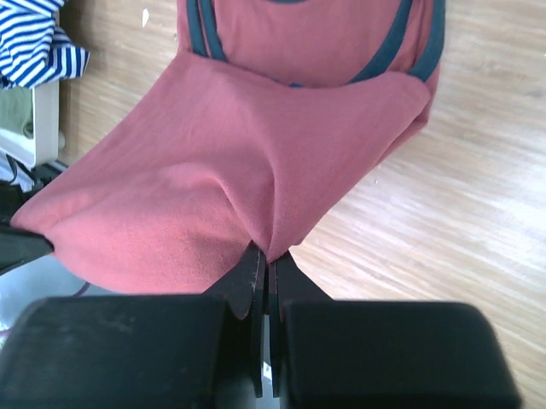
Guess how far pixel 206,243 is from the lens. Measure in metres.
Pixel 206,243 sits about 0.158 metres away.
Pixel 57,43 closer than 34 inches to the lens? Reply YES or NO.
YES
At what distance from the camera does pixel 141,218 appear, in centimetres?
That's 17.6 centimetres.
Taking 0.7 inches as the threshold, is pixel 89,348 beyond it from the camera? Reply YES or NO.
YES
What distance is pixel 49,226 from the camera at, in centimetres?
Estimated at 22.0 centimetres.
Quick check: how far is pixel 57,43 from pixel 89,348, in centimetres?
Just about 44.5 centimetres.
